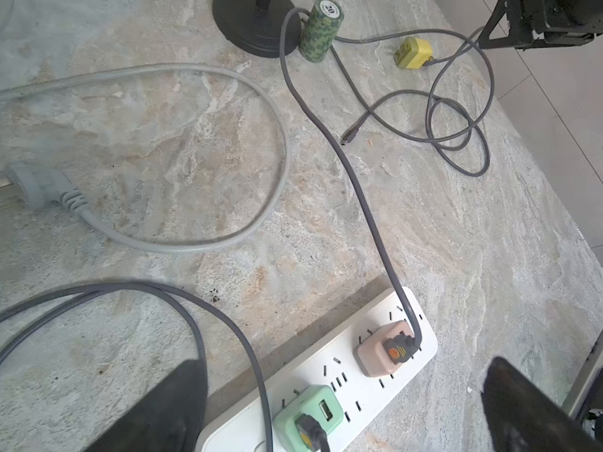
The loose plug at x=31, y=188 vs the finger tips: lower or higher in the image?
higher
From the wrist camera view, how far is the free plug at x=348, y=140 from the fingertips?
around 0.327 m
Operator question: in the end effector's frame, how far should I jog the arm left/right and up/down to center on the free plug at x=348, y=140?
right: 0.005 m, down: 0.046 m
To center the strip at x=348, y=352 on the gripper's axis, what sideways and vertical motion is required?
right: 0.004 m, down: 0.166 m
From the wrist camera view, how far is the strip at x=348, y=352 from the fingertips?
around 0.212 m
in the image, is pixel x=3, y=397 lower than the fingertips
yes
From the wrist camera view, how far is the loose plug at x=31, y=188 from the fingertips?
around 0.273 m
